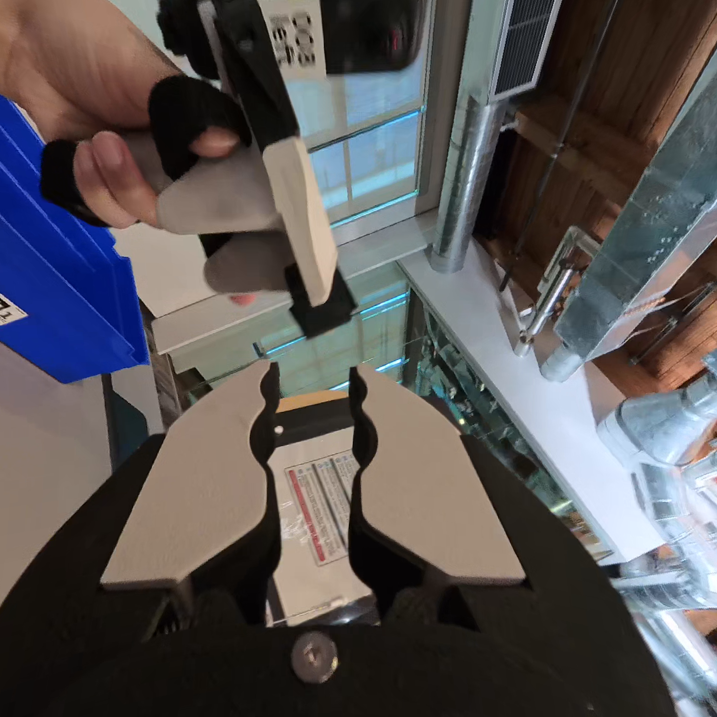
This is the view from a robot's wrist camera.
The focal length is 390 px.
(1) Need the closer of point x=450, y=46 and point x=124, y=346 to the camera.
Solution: point x=124, y=346
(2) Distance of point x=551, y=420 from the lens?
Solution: about 2.93 m
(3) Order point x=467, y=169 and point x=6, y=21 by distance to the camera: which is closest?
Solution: point x=6, y=21
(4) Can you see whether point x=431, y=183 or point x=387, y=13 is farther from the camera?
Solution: point x=431, y=183
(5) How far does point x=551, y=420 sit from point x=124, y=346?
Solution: about 3.04 m
